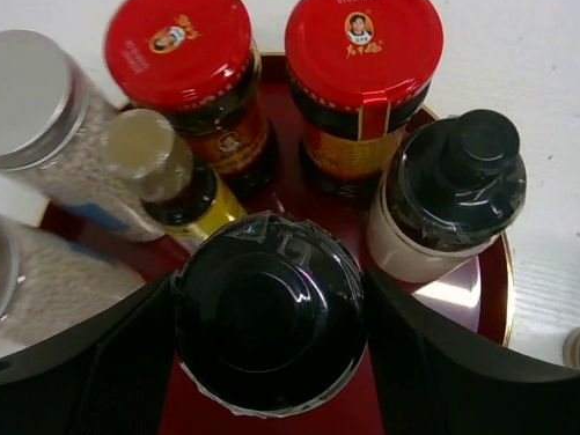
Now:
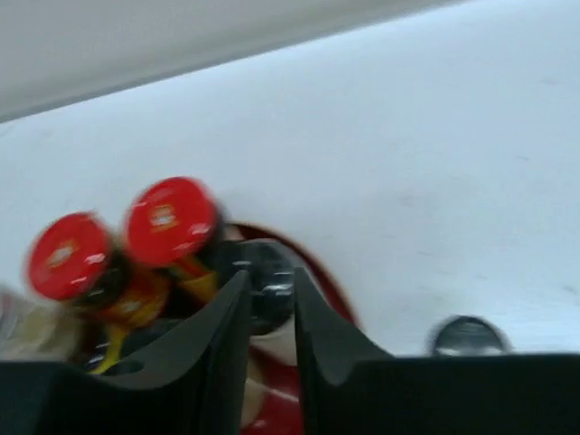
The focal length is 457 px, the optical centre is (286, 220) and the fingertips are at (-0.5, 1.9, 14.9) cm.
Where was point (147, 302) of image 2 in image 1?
[248, 145]
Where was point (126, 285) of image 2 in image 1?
[242, 114]
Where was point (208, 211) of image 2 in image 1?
[431, 56]
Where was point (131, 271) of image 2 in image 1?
[253, 95]
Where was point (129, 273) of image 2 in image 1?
[250, 98]
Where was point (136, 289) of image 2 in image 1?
[246, 123]
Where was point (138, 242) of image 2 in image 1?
[311, 58]
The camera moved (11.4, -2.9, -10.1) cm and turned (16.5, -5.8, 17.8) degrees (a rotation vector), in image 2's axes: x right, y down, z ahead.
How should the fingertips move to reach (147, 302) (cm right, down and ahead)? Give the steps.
In image 1: (248, 145)
Lens distortion: small
Without the rotation = (248, 145) rotated by (-16.5, 5.8, -17.8) degrees = (293, 284)
Shift in x = 293 - 147 = 146 px
Pixels from centre = 293 - 286 = 7 px
Depth = (focal length · move right - pixels from centre · move ahead) / shift = (457 · 11.4 - 7 · (-10.1)) / 146 = (5209.8 - (-70.7)) / 146 = 5280.5 / 146 = 36.2 cm
Right of the camera = (x - centre x) · depth / focal length = (147 - 286) · 36.2 / 457 = -11.0 cm
Down from the camera = (y - centre y) · depth / focal length = (302 - 220) · 36.2 / 457 = 6.5 cm
From the fingertips = (right, down, depth) - fingertips = (-11.0, 6.5, 36.2) - (-0.5, 1.9, 14.9) = (-10.5, 4.6, 21.3) cm
If I closed now, would that point be between the fingertips? no
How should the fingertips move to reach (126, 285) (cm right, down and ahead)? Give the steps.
In image 1: (242, 114)
Lens distortion: small
Without the rotation = (242, 114) rotated by (-16.5, 5.8, -17.8) degrees = (279, 257)
Shift in x = 279 - 126 = 153 px
Pixels from centre = 279 - 286 = -7 px
Depth = (focal length · move right - pixels from centre · move ahead) / shift = (457 · 11.4 - (-7) · (-10.1)) / 153 = (5209.8 - 70.7) / 153 = 5139.1 / 153 = 33.6 cm
Right of the camera = (x - centre x) · depth / focal length = (126 - 286) · 33.6 / 457 = -11.8 cm
Down from the camera = (y - centre y) · depth / focal length = (285 - 220) · 33.6 / 457 = 4.8 cm
From the fingertips = (right, down, depth) - fingertips = (-11.8, 4.8, 33.6) - (-0.5, 1.9, 14.9) = (-11.3, 2.9, 18.7) cm
If I closed now, would that point be between the fingertips? no
